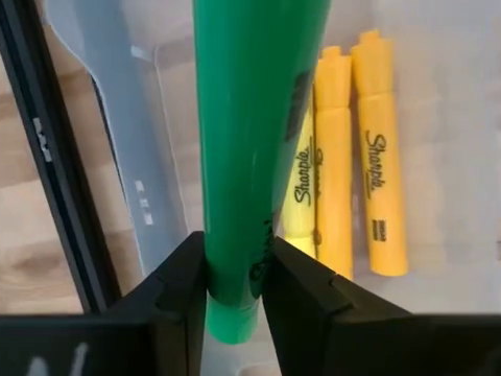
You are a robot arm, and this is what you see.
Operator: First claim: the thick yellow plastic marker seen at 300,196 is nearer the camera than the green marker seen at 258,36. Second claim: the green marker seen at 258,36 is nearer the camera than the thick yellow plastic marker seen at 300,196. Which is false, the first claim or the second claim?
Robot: The first claim.
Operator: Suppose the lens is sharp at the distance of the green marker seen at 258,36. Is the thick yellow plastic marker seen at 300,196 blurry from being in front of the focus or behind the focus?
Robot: Behind the focus.
